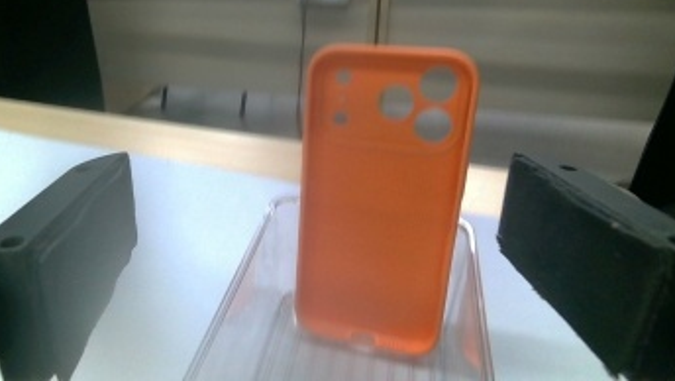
width of the phone case?
Options: 5in | 3in
-> 3in
Tell me how far into the scene the phone case sits, measured from the camera.
Options: 4in | 8in
-> 8in
